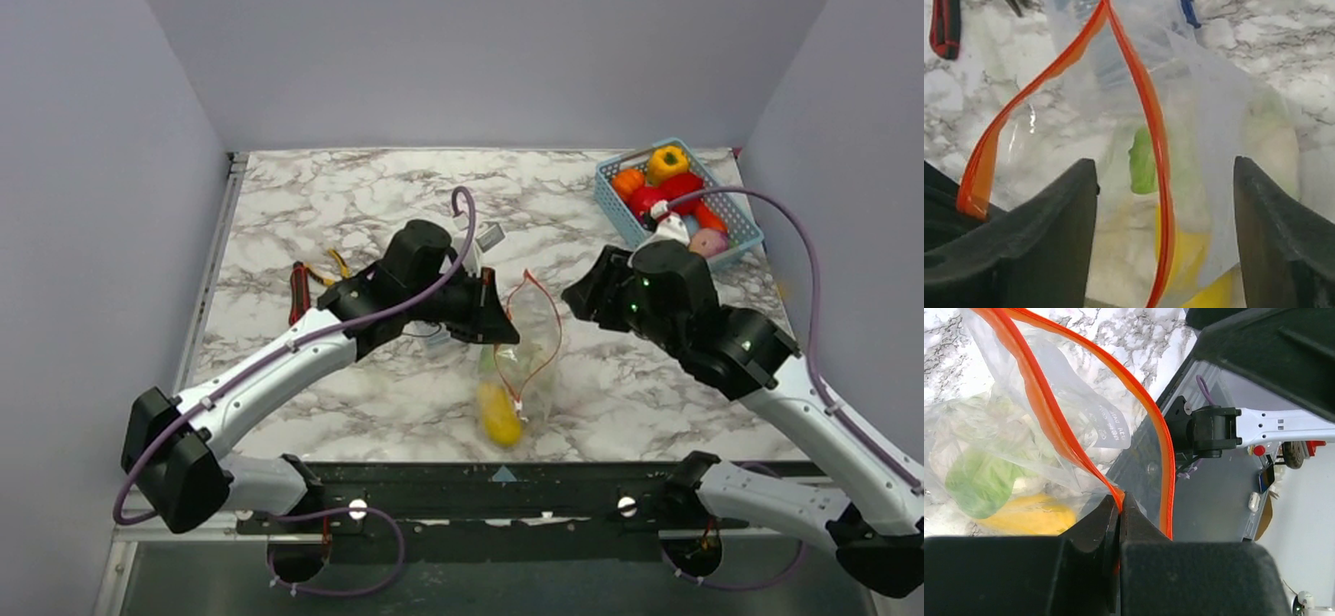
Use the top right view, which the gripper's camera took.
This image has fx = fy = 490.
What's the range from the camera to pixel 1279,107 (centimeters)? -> 38.3 cm
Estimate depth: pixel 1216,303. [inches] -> 15.5 in
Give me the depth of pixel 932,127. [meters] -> 0.636 m
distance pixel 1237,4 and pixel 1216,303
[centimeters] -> 25.0 cm
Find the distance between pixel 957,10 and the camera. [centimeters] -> 60.4 cm
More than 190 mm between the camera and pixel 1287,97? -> yes
